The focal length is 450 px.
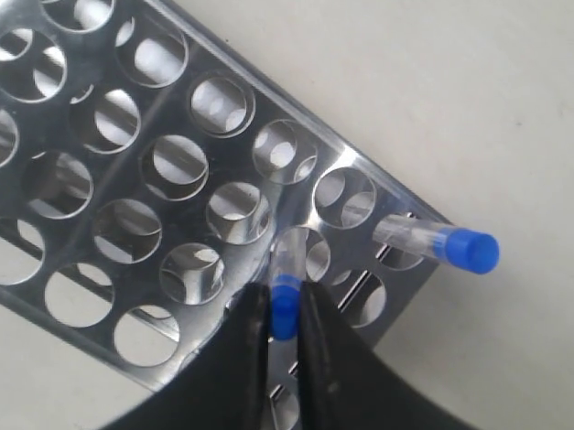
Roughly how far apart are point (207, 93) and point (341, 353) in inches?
6.89

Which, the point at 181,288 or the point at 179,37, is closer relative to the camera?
the point at 179,37

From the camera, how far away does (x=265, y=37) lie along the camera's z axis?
22.6 centimetres

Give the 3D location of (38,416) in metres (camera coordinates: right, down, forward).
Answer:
(-0.132, 0.107, 0.248)

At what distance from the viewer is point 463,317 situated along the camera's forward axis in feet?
0.897

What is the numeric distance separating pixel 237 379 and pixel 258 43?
0.190m

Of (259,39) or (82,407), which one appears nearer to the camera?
(259,39)

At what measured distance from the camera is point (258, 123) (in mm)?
148

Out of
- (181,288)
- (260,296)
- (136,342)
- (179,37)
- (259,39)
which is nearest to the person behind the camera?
(260,296)

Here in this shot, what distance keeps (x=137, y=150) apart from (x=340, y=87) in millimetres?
128

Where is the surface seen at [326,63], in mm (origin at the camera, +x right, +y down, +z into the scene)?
(21, -79, 233)

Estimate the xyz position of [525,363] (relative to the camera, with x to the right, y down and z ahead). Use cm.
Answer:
(14.7, 9.2, 28.5)

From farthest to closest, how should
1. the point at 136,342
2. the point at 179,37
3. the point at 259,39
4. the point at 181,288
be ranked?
the point at 136,342 → the point at 259,39 → the point at 181,288 → the point at 179,37

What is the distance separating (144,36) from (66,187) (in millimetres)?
55

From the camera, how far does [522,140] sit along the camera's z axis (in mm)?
256

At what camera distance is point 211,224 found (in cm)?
15.5

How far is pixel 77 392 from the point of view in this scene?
24.8cm

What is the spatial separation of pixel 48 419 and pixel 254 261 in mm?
175

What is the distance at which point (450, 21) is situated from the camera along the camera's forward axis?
0.778ft

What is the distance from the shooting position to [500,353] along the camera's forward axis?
0.924 feet

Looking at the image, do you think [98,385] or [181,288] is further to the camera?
[98,385]

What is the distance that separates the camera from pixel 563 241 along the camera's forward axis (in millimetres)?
272

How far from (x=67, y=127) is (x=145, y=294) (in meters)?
0.060
